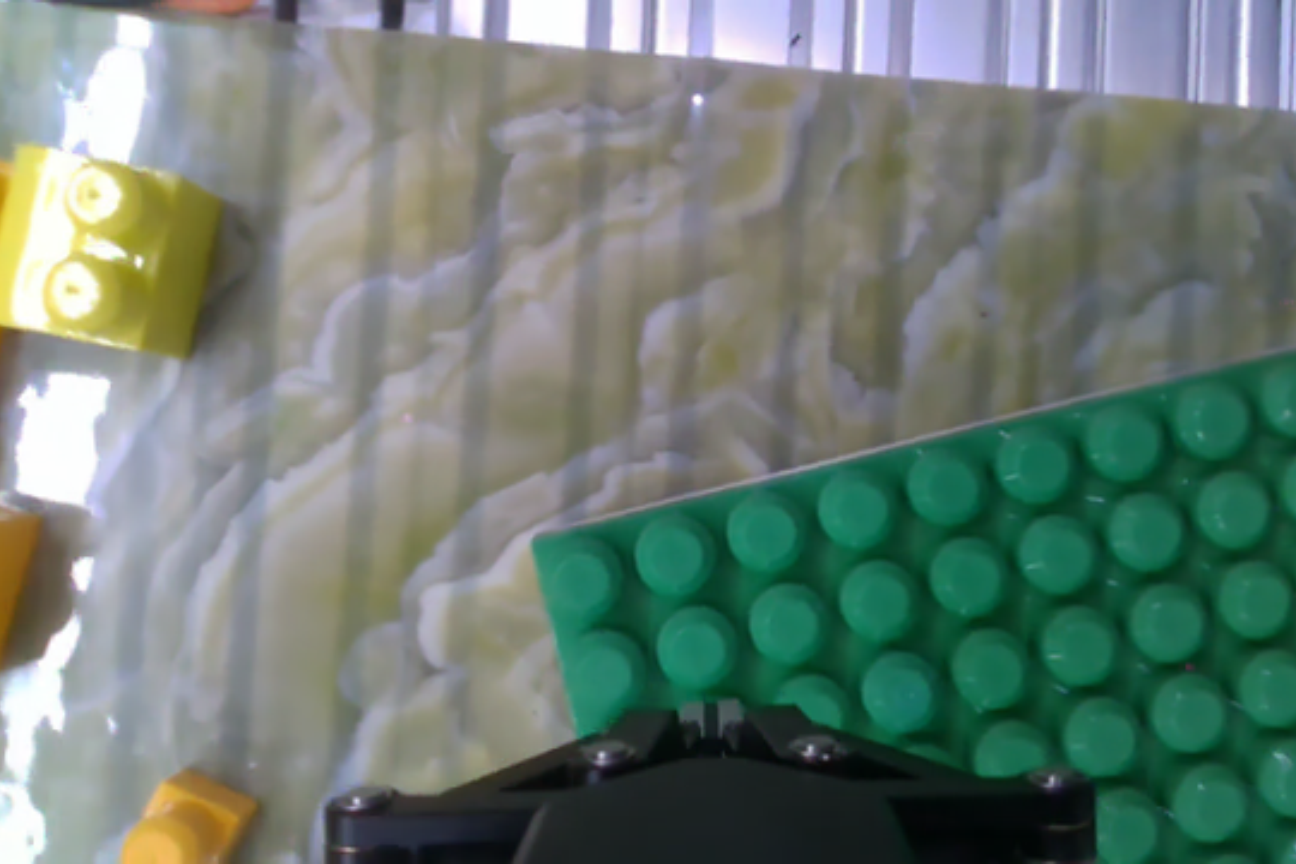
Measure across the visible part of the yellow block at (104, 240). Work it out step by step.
Physical span ≈ 5.8 cm
Endpoints: (84, 340), (119, 166)
Span in the image = √((119 - 84)² + (340 - 166)²) = 177 px
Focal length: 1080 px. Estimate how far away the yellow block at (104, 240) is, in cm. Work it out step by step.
Depth = focal length × physical span / span in the image = 1080 × 5.8 / 177 = 35.4 cm
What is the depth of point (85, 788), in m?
0.399
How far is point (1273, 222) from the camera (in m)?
0.439
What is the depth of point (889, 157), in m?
0.428
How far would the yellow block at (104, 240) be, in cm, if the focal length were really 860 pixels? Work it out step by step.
Depth = focal length × physical span / span in the image = 860 × 5.8 / 177 = 28.2 cm
